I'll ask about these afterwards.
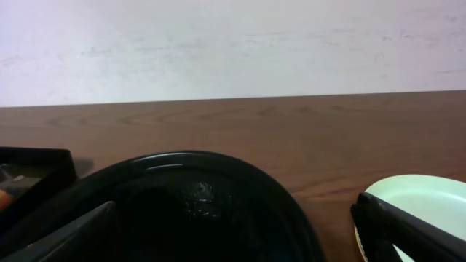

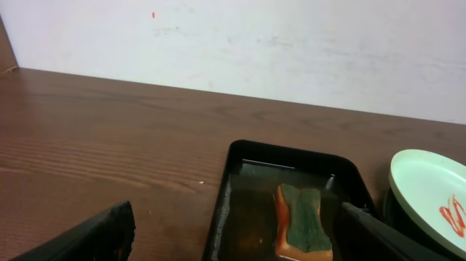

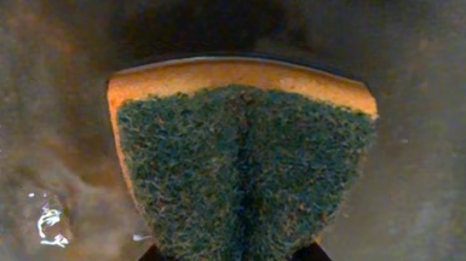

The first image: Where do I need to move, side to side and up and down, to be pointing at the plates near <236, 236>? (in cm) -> Lining up the fingers on the plates near <236, 236> means moving them 0.7 cm right and 16.3 cm down.
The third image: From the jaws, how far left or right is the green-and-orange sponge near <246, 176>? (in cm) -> The lateral offset of the green-and-orange sponge near <246, 176> from the gripper fingertips is 0.3 cm right.
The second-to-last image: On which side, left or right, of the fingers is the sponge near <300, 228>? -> Relative to the end effector, the sponge near <300, 228> falls on the right.
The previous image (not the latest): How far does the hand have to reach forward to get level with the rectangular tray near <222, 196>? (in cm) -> The axial distance from the jaws to the rectangular tray near <222, 196> is 17.0 cm.
